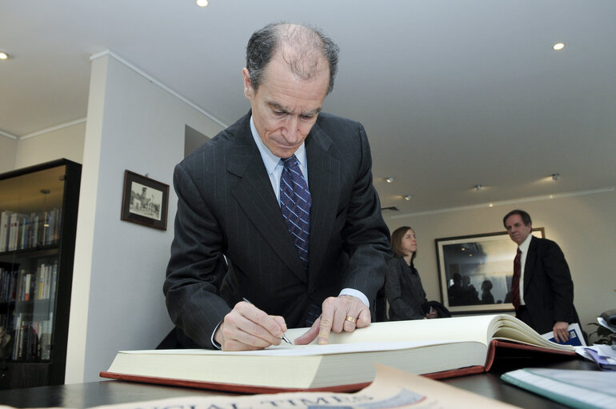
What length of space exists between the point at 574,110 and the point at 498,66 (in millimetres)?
1360

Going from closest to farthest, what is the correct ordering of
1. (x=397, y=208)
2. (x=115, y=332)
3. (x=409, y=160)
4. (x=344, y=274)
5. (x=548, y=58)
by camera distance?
(x=344, y=274) → (x=115, y=332) → (x=548, y=58) → (x=409, y=160) → (x=397, y=208)

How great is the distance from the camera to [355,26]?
3.19 metres

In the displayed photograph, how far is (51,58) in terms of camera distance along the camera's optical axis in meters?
3.43

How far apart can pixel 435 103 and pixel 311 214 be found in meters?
3.62

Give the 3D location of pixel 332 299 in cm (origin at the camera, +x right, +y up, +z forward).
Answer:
(4, -17, 84)

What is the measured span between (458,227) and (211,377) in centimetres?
826

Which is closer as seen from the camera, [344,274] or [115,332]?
[344,274]

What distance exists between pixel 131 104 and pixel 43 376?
1903 millimetres

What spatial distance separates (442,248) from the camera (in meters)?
8.31

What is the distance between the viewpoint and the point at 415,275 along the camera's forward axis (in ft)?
14.6

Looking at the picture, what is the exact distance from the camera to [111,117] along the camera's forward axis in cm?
325

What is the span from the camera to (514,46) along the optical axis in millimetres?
3535

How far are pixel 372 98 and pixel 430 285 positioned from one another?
4956 millimetres

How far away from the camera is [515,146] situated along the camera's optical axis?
550 centimetres

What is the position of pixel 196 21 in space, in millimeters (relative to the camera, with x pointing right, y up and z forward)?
(-717, 1178, 3043)

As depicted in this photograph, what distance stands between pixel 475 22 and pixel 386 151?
2.46 m

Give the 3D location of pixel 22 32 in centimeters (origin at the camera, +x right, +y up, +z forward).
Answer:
(-188, 113, 311)

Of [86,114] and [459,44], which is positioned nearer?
[459,44]

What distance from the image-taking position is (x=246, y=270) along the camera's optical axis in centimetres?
112

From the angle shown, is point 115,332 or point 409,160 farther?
point 409,160

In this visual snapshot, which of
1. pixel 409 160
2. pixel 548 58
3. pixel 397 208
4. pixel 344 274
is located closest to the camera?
pixel 344 274

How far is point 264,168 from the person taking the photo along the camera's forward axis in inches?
43.6
